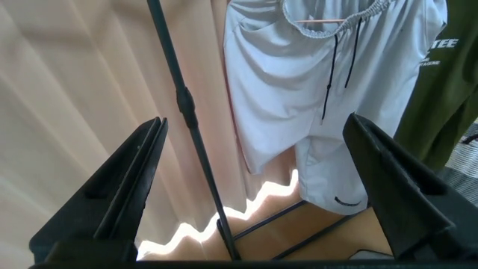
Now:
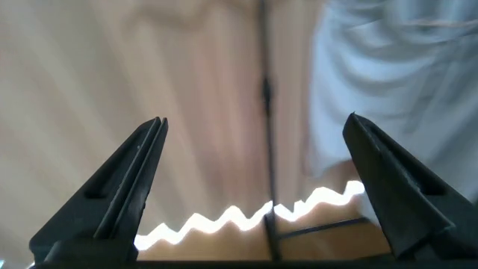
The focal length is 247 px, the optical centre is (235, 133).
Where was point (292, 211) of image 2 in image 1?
[244, 211]
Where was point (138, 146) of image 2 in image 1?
on the gripper
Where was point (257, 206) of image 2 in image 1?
[209, 214]
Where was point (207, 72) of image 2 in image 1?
[122, 91]
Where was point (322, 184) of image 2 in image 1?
[265, 178]
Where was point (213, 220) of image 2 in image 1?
[167, 240]
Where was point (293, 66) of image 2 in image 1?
[212, 72]
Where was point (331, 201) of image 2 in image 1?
[277, 193]
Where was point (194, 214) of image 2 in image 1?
[144, 238]
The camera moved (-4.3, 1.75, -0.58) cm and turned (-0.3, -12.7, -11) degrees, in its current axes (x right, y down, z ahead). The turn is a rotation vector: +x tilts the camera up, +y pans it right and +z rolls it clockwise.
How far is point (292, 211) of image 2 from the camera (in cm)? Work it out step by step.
Match in image 1: (244, 211)
Lens distortion: small
With the camera's turn undone = (244, 211) rotated by (0.3, 12.7, 11) degrees = (284, 217)
Shift in x = 284 - 292 = -8 px, too small to triangulate
Depth by eye ≈ 116.0 cm
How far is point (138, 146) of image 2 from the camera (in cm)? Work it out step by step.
Match in image 1: it moves with the camera, so can't triangulate
Depth by eye ≈ 12.4 cm
